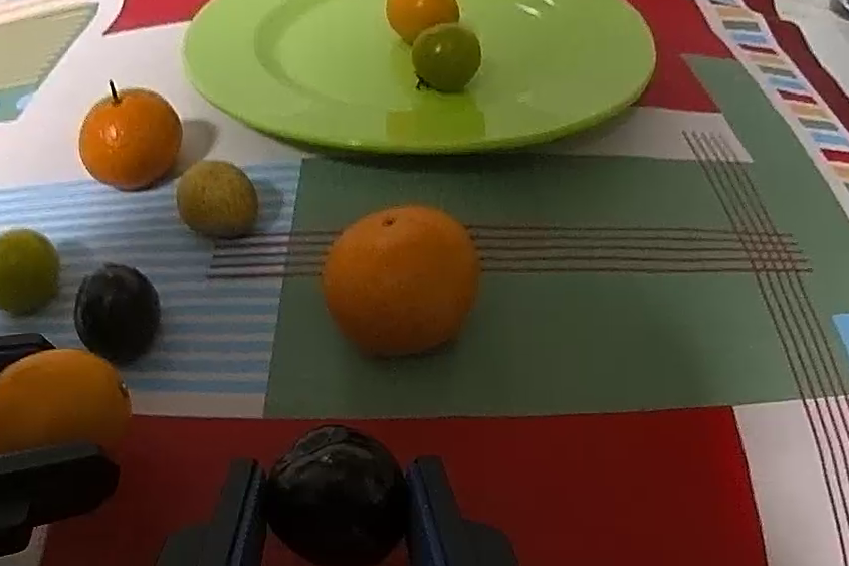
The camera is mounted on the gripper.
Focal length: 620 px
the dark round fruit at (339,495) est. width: 2.7 cm
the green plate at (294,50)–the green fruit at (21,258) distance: 16.3 cm
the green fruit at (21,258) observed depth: 18.2 cm
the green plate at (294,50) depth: 27.5 cm
